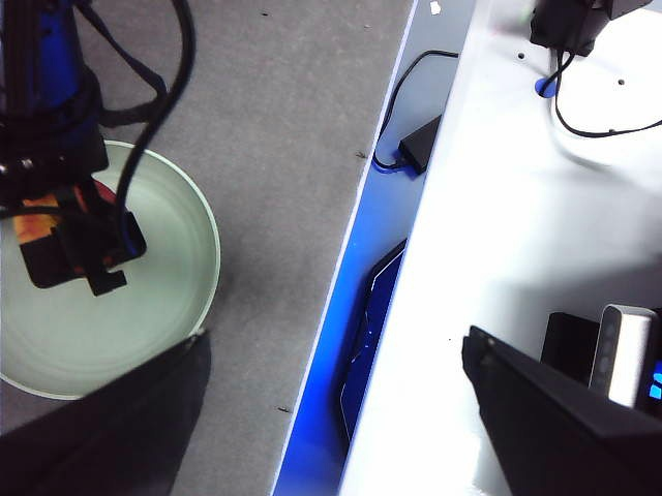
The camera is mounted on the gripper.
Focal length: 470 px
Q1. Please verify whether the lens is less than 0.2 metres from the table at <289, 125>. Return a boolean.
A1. False

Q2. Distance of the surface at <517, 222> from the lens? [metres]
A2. Depth: 0.394 metres.

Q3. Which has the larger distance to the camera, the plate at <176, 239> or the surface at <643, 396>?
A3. The plate at <176, 239> is further away.

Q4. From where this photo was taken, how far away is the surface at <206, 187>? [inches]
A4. That's 15.5 inches.

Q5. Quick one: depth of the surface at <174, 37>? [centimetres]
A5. The depth is 42.0 centimetres.

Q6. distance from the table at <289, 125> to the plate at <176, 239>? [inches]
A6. approx 5.3 inches

